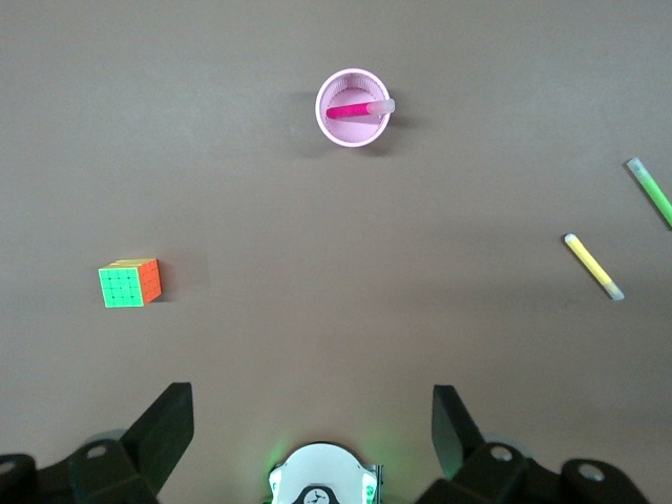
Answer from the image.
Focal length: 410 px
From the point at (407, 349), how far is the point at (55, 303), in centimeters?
about 58.5 centimeters
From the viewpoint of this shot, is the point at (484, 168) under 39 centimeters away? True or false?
false
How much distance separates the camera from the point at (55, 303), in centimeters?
about 66.7 centimeters
